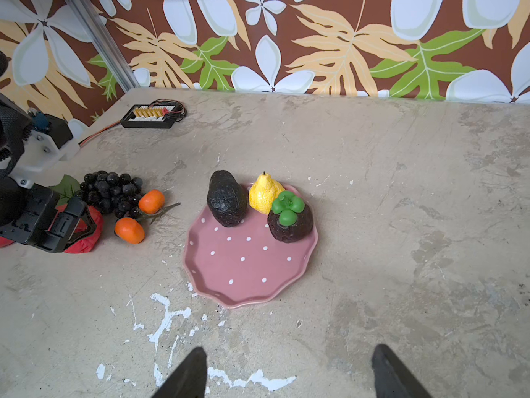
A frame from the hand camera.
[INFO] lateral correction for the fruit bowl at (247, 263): left
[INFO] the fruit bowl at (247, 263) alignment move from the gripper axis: 0.053 metres to the left and 0.133 metres down
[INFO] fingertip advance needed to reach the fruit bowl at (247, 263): 0.232 metres
